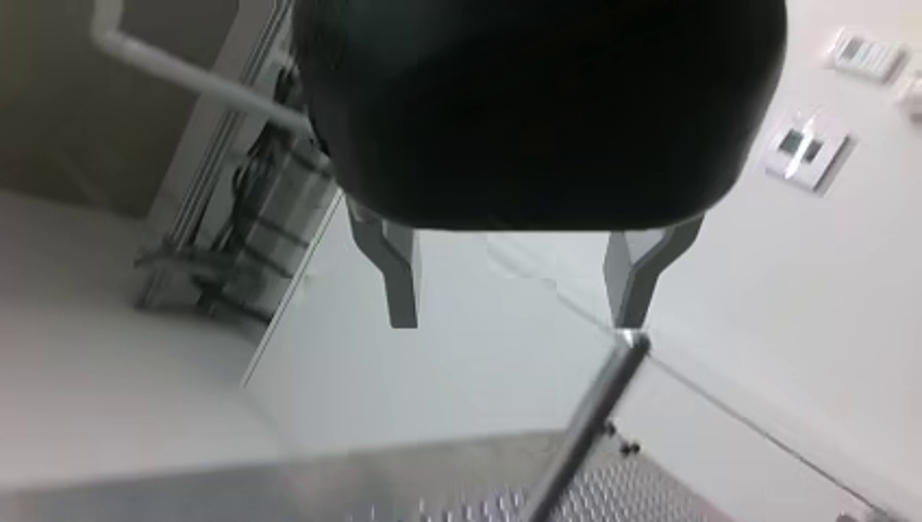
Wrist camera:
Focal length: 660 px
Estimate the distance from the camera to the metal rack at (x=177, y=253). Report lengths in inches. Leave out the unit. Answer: 73.5
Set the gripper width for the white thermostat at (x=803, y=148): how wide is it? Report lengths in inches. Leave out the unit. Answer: 4.7
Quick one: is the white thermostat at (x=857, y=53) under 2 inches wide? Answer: Nope.
